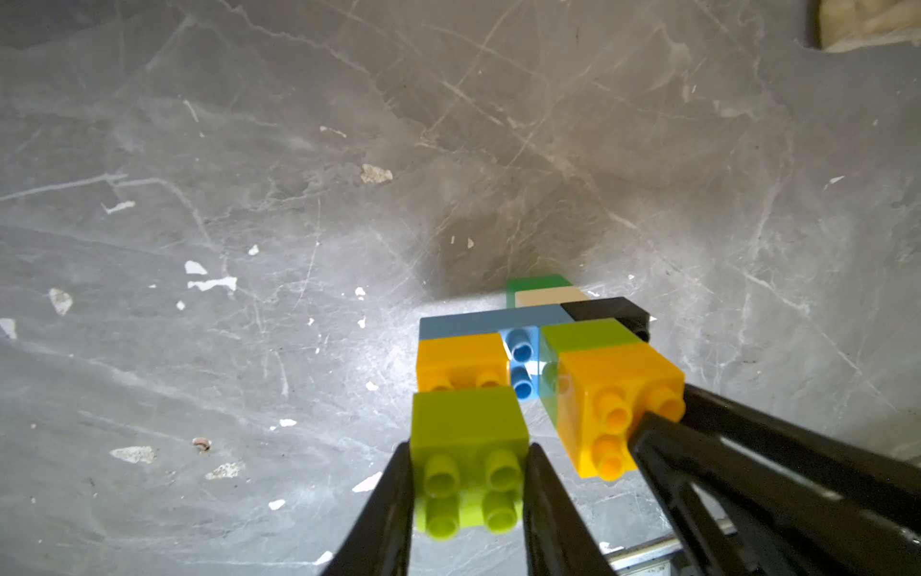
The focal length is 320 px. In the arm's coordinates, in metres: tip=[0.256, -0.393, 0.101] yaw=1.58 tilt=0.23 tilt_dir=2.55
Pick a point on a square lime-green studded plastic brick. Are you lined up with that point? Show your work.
Square lime-green studded plastic brick: pixel (468, 440)
Where the gripper would land: (463, 464)
Gap right in the image ≈ 0.000 m
Gap up in the image ≈ 0.016 m
Image right, in the arm's axes = (cos(yaw), sin(yaw)) = (cos(1.58), sin(1.58)) = (-0.009, 1.000)
Image up, in the arm's axes = (-sin(yaw), cos(yaw)) = (-1.000, -0.009)
Move = gap right × image right + gap up × image up = 0.000 × (-0.009, 1.000) + 0.016 × (-1.000, -0.009) = (-0.016, 0.000) m
Goal = tip + move = (0.256, -0.393) + (-0.016, 0.000) = (0.240, -0.393) m
Length of the move = √((-0.016)² + 0.000²) = 0.016 m
Lined up (within 0.02 m)? 0.016 < 0.02, so yes
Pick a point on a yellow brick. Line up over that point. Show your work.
Yellow brick: pixel (619, 382)
Where the gripper would land: (463, 464)
Gap right in the image ≈ 0.044 m
Gap up in the image ≈ 0.025 m
Image right, in the arm's axes = (cos(yaw), sin(yaw)) = (cos(1.58), sin(1.58)) = (-0.009, 1.000)
Image up, in the arm's axes = (-sin(yaw), cos(yaw)) = (-1.000, -0.009)
Move = gap right × image right + gap up × image up = 0.044 × (-0.009, 1.000) + 0.025 × (-1.000, -0.009) = (-0.025, 0.044) m
Goal = tip + move = (0.256, -0.393) + (-0.025, 0.044) = (0.231, -0.349) m
Length of the move = √((-0.025)² + 0.044²) = 0.051 m
Lined up before the move (within 0.02 m)? 0.051 ≥ 0.02, so no
